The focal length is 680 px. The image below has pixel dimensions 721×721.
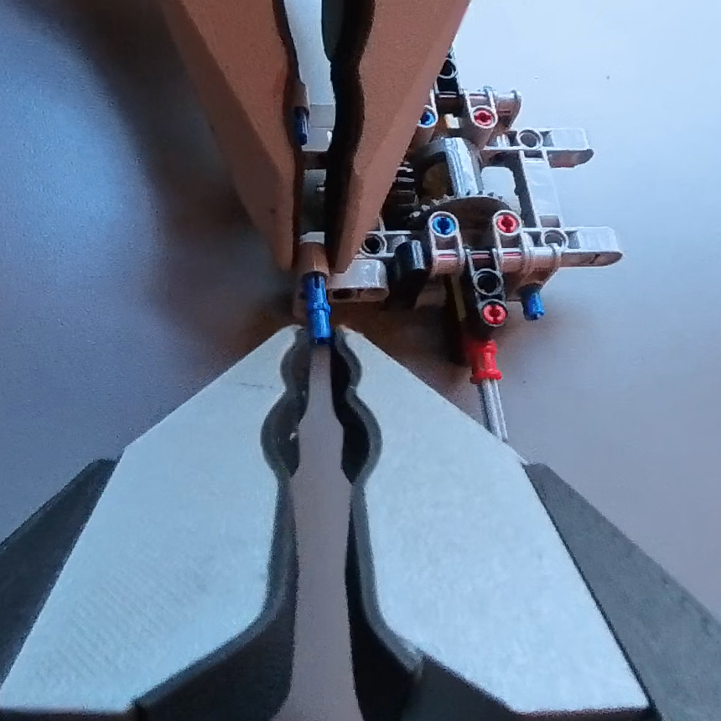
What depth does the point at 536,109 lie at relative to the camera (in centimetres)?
22.6

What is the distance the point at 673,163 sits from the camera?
230 mm

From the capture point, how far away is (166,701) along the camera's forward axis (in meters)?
0.062

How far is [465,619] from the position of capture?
72 mm

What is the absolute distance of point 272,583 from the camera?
0.075 metres

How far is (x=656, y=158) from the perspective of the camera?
0.230 meters

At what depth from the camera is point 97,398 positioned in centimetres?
15.4
